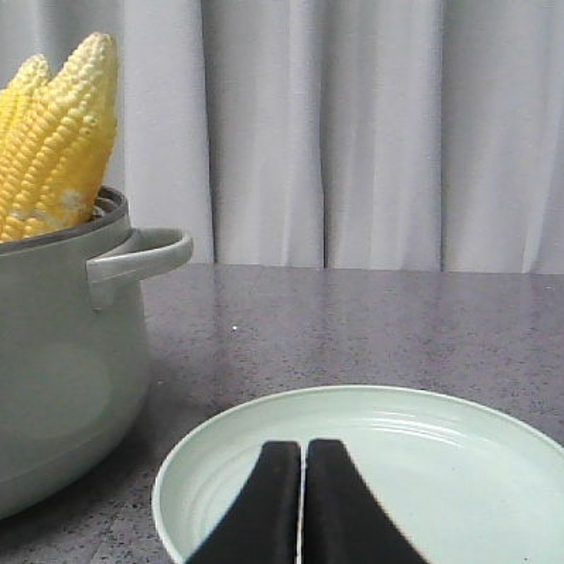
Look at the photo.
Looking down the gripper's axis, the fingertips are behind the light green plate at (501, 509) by 6.7 in.
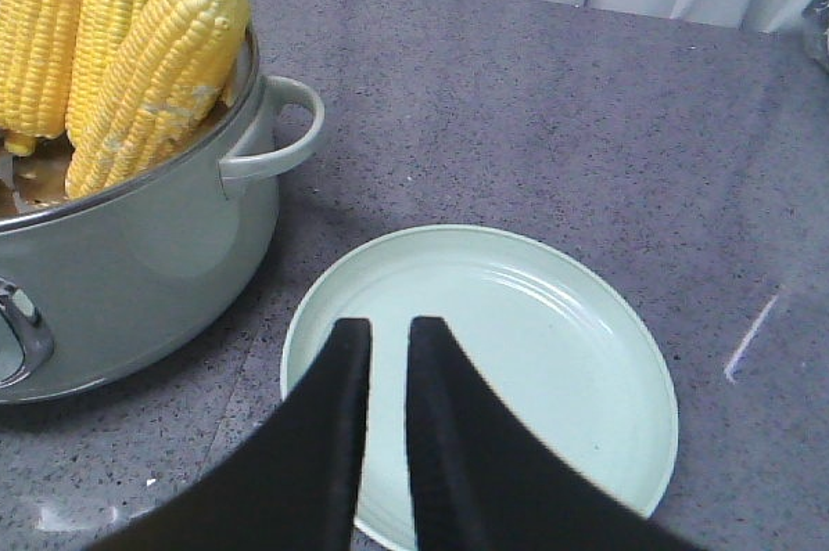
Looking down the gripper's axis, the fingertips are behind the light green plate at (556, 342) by 9.0 in.
